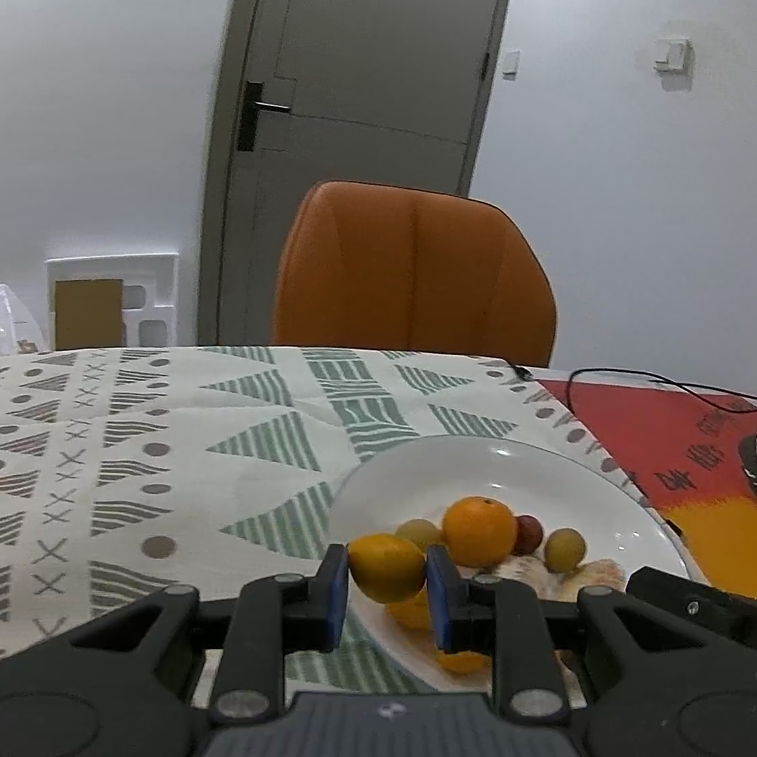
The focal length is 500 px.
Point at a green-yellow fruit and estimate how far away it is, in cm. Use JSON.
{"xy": [565, 548], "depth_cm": 27.4}
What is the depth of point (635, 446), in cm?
46.2
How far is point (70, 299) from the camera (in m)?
1.330
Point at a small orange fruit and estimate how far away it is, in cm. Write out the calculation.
Pixel: (479, 527)
Endpoints: (442, 531), (517, 531)
Apparent size = 517 - 442 = 75 px
Real size ≈ 4.2 cm
Depth = focal length · real size / apparent size = 500 · 4.2 / 75 = 28.0 cm
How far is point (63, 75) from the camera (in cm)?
97.4
